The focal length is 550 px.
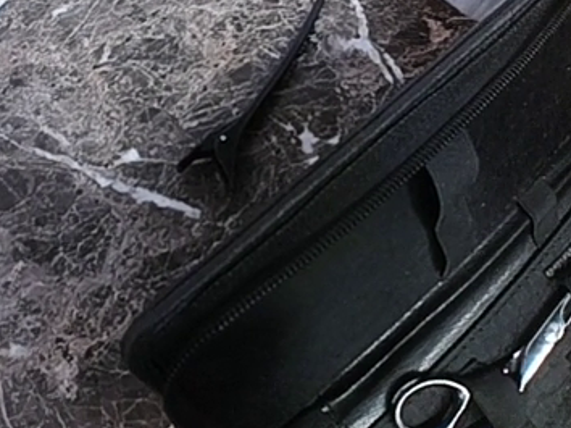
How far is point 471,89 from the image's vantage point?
0.519ft

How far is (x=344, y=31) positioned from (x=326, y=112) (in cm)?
4.6

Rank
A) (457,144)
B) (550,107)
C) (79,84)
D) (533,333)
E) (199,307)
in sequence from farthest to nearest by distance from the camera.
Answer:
(79,84), (533,333), (550,107), (457,144), (199,307)

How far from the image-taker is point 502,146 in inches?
7.33

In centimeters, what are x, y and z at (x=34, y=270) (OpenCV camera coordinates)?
(-10.9, 2.5, 22.3)

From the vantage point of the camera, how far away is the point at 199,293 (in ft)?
0.442

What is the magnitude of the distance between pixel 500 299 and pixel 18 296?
0.206 metres

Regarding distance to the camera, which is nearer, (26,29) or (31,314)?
(31,314)

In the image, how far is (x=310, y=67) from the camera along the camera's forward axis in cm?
25.3

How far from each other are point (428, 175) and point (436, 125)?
0.049 feet

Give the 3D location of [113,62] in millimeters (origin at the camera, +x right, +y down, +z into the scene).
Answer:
(-82, -72, 250)

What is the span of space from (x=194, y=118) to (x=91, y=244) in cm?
7.2

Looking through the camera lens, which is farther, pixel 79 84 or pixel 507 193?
pixel 79 84

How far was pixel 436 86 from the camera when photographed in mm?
151

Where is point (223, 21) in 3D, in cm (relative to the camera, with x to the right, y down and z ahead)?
(-3.0, -9.3, 25.8)

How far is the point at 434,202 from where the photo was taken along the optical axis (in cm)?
17.7

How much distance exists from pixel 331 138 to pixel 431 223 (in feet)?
0.251

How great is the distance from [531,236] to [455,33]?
11.0 cm

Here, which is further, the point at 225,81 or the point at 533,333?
the point at 225,81

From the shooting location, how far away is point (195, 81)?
249mm

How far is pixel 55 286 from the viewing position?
0.222 metres

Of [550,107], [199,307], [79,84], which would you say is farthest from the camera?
[79,84]

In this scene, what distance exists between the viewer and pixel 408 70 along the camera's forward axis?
25.6 cm
